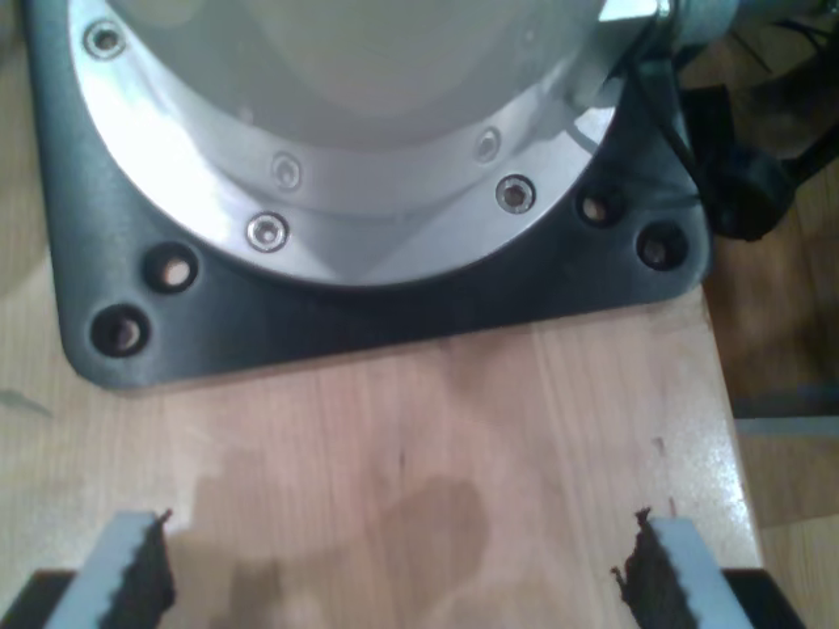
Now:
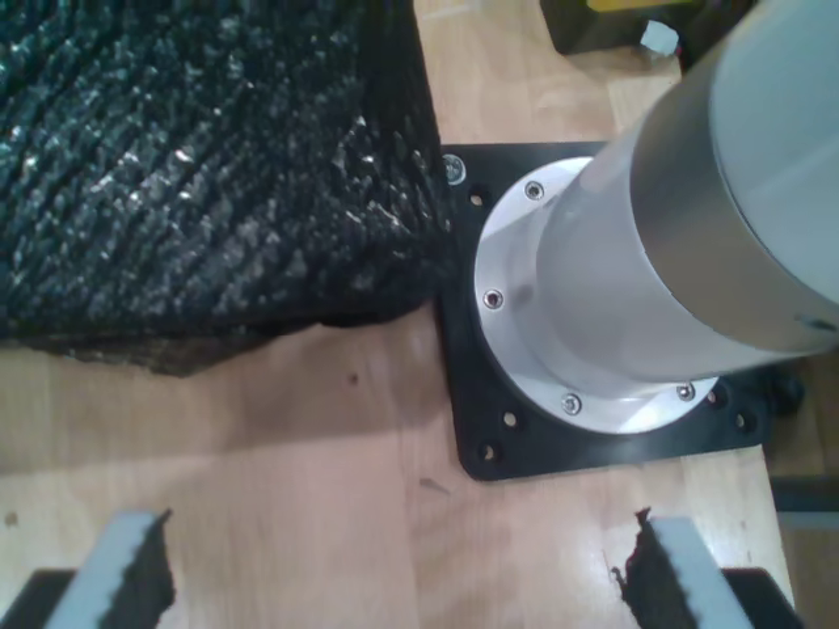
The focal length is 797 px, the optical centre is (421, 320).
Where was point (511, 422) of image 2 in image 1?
[181, 275]
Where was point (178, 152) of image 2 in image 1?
out of view
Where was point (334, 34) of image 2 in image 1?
out of view
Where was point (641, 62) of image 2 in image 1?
out of view
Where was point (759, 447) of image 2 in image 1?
[698, 299]
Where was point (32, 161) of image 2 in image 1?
out of view
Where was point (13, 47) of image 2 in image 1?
out of view
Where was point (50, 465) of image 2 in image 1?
out of view
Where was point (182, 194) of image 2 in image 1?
out of view
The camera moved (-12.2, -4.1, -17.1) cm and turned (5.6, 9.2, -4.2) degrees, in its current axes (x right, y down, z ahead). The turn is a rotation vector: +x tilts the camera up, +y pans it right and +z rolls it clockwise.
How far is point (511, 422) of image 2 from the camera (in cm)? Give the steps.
In image 1: (181, 275)
Lens distortion: small
With the camera's turn undone = (181, 275) rotated by (-5.6, -9.2, 4.2) degrees = (35, 329)
Disparity in x = 35 − 511 = -476 px
Pixels from centre = 35 − 421 = -386 px
Depth = (focal length × move right − pixels from centre × move ahead) ÷ disparity = (797 × (-12.2) − (-386) × (-17.1)) ÷ (-476) = (-9723.4 − 6600.6) ÷ (-476) = -16324 ÷ (-476) = 34.3 cm
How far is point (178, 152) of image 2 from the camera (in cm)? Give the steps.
In image 1: out of view, so can't triangulate
Estimated depth ≈ 22.8 cm
